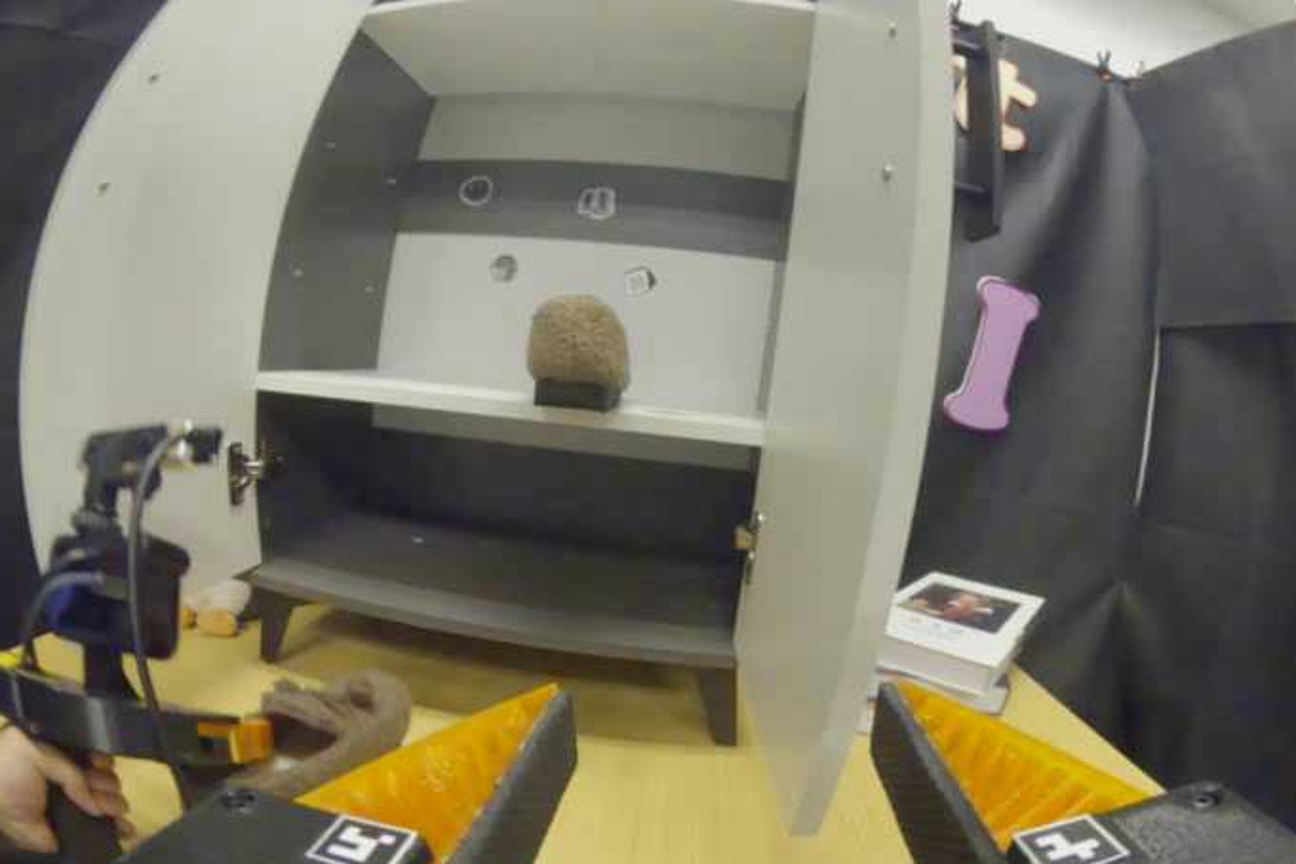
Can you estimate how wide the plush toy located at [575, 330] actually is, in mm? 70 mm
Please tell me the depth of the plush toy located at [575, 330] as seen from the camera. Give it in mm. 403 mm
